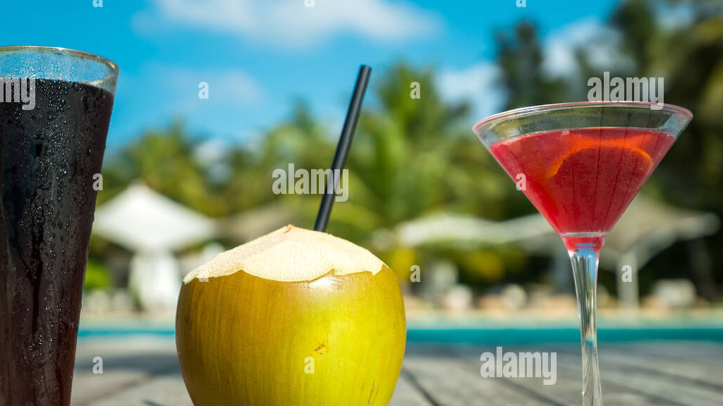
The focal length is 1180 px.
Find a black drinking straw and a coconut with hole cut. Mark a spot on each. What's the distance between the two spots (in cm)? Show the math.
Black drinking straw: at (343, 146), depth ≈ 62.2 cm
Coconut with hole cut: at (290, 344), depth ≈ 54.7 cm
Offset in the image plane ≈ 10.0 cm
Depth offset = 62.2 - 54.7 = 7.5 cm
Distance = √(offset in the image plane² + depth offset²) = √(10.0² + 7.5²) = 12.5 cm
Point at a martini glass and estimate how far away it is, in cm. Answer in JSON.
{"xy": [582, 214], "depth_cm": 59.9}
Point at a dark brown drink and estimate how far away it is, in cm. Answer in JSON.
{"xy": [39, 242], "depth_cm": 55.3}
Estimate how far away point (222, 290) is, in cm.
55.9
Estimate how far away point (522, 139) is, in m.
0.596
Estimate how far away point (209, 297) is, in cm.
56.2
